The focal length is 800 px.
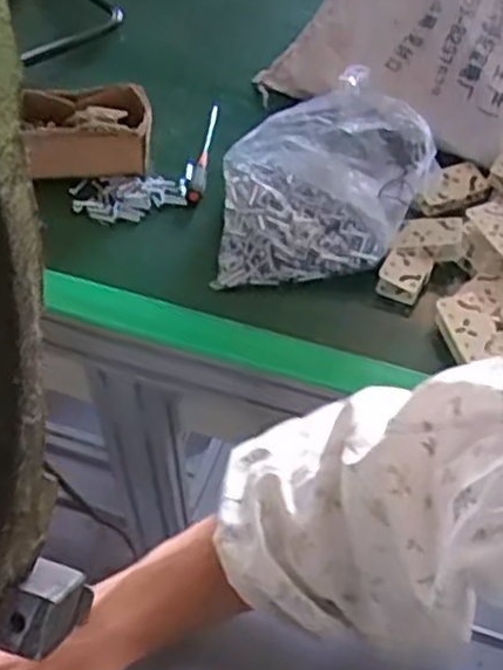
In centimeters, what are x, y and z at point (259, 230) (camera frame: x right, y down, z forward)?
(0.9, -10.6, 80.5)

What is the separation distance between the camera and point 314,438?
0.426 meters

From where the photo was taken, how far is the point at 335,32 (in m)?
1.009

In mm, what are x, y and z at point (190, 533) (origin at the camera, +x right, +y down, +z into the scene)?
(-32, 107, 445)

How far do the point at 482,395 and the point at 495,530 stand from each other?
5.9 cm

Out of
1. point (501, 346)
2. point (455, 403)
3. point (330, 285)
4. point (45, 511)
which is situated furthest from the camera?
point (330, 285)

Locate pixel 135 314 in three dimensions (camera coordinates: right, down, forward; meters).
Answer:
(-0.109, -0.020, 0.765)

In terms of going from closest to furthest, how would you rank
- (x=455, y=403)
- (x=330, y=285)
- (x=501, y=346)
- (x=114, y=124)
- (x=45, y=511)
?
(x=45, y=511)
(x=455, y=403)
(x=501, y=346)
(x=330, y=285)
(x=114, y=124)

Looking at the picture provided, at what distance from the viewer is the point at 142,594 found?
0.438m

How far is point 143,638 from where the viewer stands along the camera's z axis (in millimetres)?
443

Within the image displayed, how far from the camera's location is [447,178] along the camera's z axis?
86.1 centimetres

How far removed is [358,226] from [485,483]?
0.501 meters

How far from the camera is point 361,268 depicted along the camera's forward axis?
0.787m

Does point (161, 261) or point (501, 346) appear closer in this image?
point (501, 346)

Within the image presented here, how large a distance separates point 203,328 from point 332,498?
383 mm

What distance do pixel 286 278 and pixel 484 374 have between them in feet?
1.436

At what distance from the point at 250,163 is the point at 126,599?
0.532 m

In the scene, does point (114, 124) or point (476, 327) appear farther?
point (114, 124)

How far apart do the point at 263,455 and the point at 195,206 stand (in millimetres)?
479

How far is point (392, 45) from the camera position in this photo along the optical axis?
0.985 metres

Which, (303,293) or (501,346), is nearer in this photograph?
(501,346)

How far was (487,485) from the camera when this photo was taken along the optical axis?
31.8 cm

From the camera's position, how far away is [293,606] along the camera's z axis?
1.292 ft
